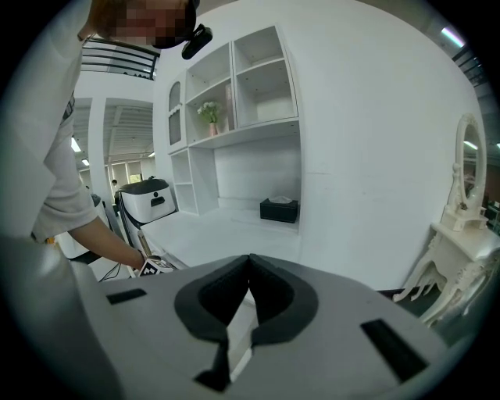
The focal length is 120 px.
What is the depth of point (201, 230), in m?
0.63
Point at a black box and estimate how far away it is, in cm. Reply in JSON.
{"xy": [279, 210], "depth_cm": 62.4}
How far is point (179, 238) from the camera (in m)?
0.55
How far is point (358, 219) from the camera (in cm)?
53.1
